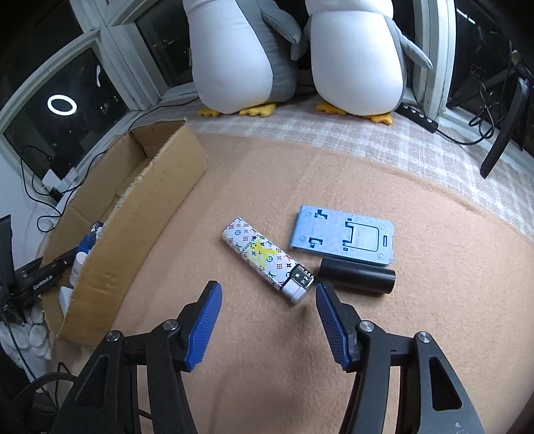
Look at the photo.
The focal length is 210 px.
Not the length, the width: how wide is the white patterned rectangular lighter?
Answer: 2.2 centimeters.
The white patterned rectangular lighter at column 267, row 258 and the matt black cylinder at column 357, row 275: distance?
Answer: 6.3 centimeters.
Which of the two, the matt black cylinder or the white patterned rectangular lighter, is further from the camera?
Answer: The white patterned rectangular lighter.
